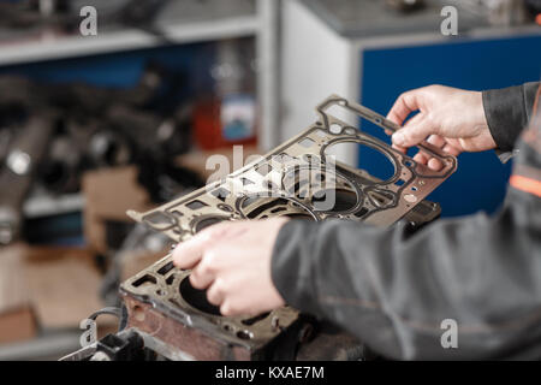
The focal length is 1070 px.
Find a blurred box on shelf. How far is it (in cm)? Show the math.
Position in the image: (110, 201)
Opposite edges: (88, 244), (129, 166)
Size in pixels = √((129 - 88)² + (244 - 166)²) = 88 px
Actual size ≈ 19.0 cm
Distance = focal length × actual size / size in pixels = 1070 × 19.0 / 88 = 231.0 cm
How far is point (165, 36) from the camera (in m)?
2.291
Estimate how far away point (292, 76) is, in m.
2.459
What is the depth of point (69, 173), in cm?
231.8
